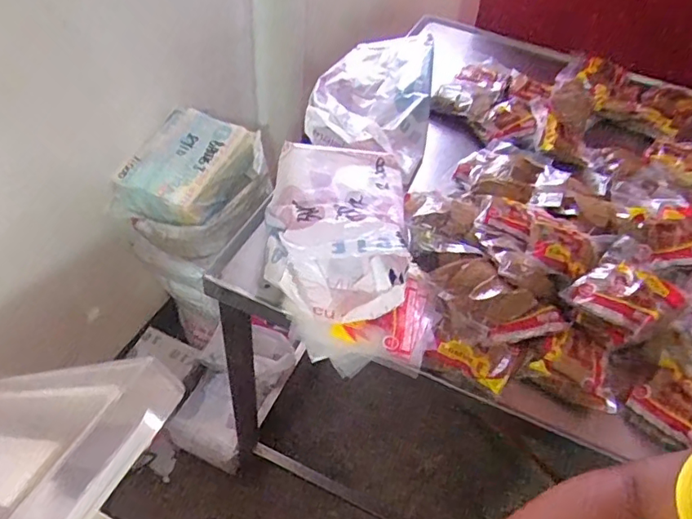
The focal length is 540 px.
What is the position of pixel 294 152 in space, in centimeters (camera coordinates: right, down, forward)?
(-8.4, -17.5, 87.6)

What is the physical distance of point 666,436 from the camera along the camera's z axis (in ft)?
2.341

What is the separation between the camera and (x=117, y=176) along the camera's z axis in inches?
47.76

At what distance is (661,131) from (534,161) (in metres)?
0.484

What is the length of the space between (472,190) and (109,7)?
101.8 centimetres

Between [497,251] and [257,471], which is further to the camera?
[257,471]

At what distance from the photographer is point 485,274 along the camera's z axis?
81.1cm

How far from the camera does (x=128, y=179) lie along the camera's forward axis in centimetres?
120.7

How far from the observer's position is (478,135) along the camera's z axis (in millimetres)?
1178

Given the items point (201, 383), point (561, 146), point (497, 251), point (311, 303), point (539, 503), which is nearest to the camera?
point (539, 503)

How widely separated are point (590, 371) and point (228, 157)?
87.1 cm

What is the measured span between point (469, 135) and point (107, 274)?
983 mm

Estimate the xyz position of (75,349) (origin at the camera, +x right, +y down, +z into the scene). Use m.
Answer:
(-0.702, 0.234, 1.382)

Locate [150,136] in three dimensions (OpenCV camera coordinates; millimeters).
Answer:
(-469, -294, 1278)

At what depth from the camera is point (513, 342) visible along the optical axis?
0.778 m

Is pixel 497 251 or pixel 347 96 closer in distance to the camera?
pixel 497 251

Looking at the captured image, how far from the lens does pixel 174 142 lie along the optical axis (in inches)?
49.46

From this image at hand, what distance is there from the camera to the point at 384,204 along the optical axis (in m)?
0.857

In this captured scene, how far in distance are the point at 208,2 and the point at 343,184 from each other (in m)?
0.798

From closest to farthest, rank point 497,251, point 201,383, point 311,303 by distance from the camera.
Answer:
point 311,303 < point 497,251 < point 201,383

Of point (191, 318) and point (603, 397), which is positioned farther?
point (191, 318)

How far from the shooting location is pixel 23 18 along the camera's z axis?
1.169 metres

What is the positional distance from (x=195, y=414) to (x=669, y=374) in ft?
3.495
